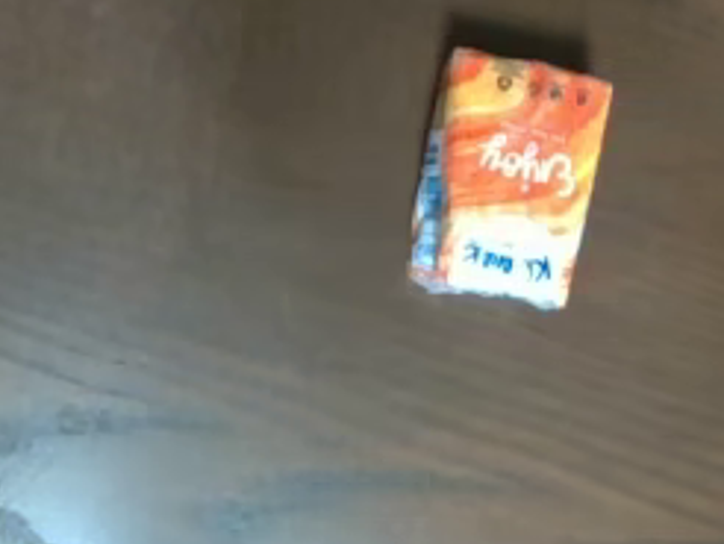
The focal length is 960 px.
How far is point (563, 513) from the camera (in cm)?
35.8
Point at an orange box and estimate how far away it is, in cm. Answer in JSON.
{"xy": [519, 130], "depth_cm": 29.7}
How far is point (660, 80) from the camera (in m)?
0.34
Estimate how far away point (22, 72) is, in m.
0.29
